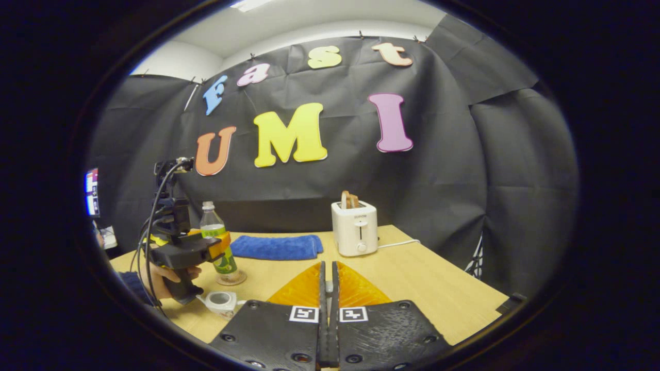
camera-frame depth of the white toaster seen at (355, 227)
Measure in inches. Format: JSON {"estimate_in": 18.6}
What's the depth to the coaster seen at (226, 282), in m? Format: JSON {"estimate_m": 0.332}
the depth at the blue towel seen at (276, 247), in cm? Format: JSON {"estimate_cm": 58.3}
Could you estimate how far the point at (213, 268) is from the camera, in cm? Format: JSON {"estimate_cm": 39.7}
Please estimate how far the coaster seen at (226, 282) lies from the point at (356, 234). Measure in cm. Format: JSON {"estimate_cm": 39.4}
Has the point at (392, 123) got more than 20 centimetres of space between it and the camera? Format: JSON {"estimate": true}
